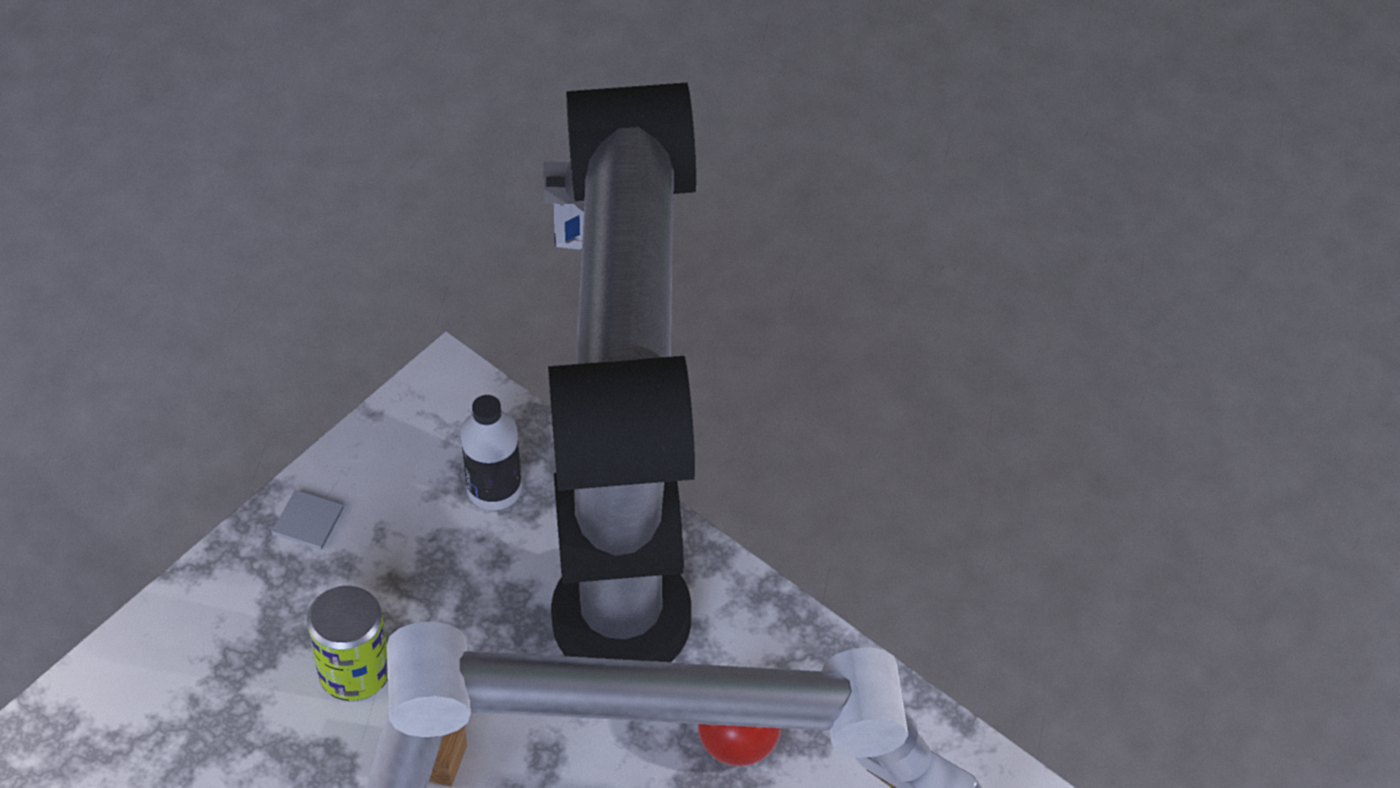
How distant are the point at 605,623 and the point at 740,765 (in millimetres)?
200

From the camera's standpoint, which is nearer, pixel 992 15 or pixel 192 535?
pixel 192 535

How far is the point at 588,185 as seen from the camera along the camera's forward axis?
2722 mm

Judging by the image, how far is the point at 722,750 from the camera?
9.205ft

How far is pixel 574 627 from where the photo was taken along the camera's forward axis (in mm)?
2907

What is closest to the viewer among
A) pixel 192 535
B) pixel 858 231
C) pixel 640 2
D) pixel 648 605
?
pixel 648 605

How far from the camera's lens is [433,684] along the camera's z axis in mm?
2359

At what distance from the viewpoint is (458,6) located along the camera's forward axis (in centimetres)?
444.2

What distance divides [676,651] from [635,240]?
50.2 cm

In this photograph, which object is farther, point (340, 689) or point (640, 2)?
point (640, 2)

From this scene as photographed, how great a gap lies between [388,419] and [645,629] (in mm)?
408

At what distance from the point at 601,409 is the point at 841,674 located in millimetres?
318

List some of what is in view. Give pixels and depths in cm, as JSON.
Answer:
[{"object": "tile", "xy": [308, 519], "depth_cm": 301.8}, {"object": "can", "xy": [348, 642], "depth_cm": 280.8}]

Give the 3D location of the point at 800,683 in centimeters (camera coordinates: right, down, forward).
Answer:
(8.7, 25.1, 247.2)

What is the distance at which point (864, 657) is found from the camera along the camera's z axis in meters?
2.500

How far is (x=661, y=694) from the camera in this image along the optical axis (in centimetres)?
243.1

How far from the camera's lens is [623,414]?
2.433m

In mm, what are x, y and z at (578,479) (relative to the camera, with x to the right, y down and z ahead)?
(-104, 73, 2453)
